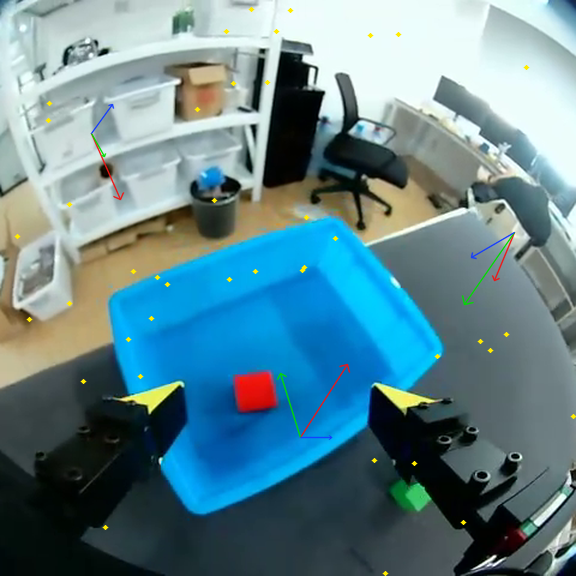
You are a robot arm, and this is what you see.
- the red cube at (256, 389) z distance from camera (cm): 18
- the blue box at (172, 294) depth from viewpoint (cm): 20
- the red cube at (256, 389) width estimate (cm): 3
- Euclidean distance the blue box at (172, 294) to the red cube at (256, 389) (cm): 10
